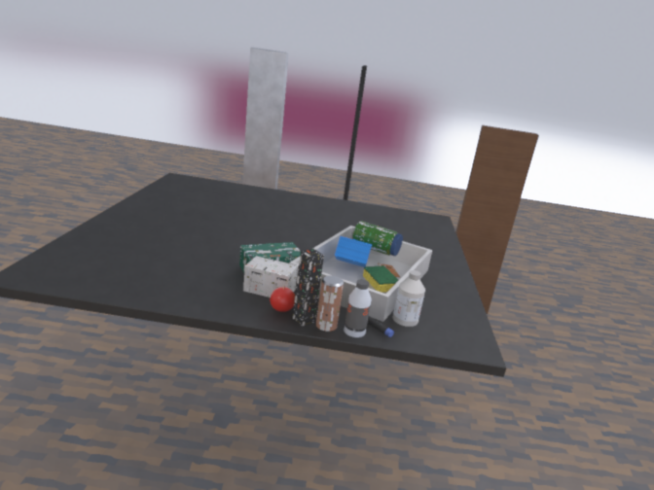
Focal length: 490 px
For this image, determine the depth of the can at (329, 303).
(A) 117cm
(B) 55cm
(A)
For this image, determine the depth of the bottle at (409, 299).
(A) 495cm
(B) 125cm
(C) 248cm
(B)
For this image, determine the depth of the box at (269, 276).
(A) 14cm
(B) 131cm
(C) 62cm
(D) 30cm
(B)
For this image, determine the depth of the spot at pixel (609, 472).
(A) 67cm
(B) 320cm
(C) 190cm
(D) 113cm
(C)
